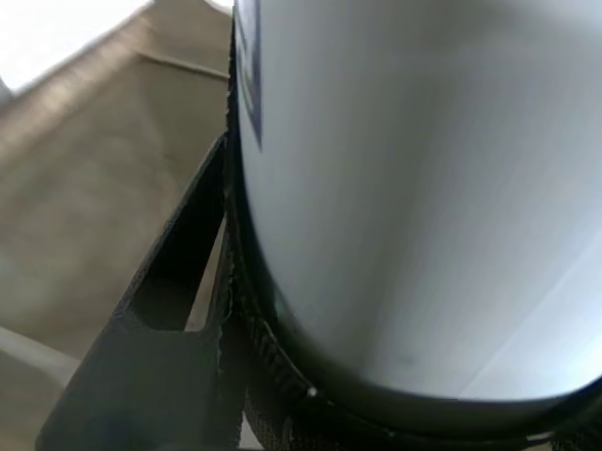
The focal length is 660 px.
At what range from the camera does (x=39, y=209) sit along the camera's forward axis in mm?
825

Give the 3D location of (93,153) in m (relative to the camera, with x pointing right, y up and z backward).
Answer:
(-0.272, 0.095, -0.878)

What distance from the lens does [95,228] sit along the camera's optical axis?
0.920 metres

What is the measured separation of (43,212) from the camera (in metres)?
0.833

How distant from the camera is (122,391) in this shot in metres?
0.076

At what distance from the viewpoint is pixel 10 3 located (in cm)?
28.6

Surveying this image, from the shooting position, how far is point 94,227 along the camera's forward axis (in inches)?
36.20

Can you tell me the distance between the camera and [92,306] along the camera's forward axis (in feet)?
3.110

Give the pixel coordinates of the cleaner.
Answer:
[490,117]

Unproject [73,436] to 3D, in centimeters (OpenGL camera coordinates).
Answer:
(-2.4, -2.2, -7.1)

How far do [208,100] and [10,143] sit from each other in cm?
24.3

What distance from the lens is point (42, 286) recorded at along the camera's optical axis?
2.853 feet
